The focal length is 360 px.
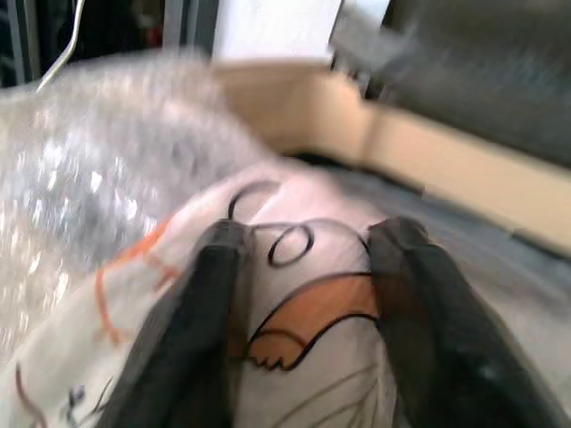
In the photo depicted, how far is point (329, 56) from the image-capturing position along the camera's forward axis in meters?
0.414

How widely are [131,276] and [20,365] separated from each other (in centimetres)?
3.5

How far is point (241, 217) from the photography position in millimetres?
111

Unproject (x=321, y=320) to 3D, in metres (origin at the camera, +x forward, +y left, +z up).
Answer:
(0.086, -0.009, -0.027)

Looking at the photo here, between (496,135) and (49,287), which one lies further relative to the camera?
(496,135)

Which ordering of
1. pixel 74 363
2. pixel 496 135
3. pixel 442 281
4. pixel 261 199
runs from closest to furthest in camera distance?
pixel 442 281, pixel 74 363, pixel 261 199, pixel 496 135

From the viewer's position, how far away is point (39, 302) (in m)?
0.123

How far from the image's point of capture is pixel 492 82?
34.2cm

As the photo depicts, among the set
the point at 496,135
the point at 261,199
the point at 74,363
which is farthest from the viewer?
the point at 496,135

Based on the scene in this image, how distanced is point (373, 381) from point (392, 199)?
13.65 inches

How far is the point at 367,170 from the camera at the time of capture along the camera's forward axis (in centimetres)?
43.2

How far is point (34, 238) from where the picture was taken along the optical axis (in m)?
0.132

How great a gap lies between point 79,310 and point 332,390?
0.227ft

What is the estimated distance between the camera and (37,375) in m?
0.091

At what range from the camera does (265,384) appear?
0.263 feet

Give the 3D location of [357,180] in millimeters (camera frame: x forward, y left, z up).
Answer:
(430, -85, 34)

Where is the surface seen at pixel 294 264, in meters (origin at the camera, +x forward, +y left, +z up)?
(0.095, -0.002, -0.015)

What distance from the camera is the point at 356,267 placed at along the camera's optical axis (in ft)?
0.311

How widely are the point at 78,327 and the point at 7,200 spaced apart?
0.076 meters

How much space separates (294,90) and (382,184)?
5.81 inches

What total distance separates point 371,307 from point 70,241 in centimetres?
10.8

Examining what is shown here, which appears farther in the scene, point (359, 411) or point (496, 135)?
point (496, 135)

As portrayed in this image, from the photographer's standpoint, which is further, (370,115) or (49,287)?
(370,115)
